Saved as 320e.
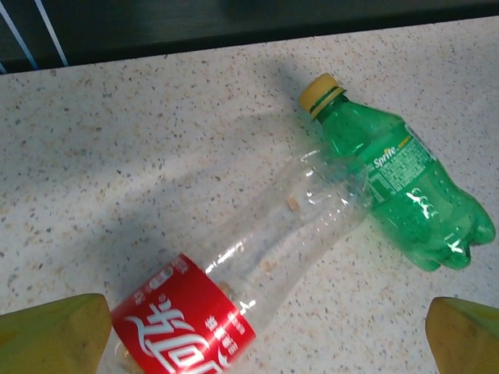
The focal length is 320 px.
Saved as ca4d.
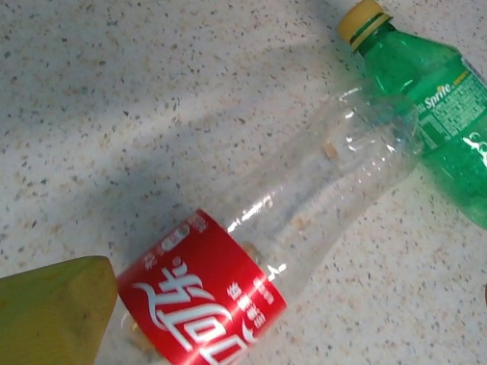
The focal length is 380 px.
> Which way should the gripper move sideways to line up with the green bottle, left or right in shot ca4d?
right
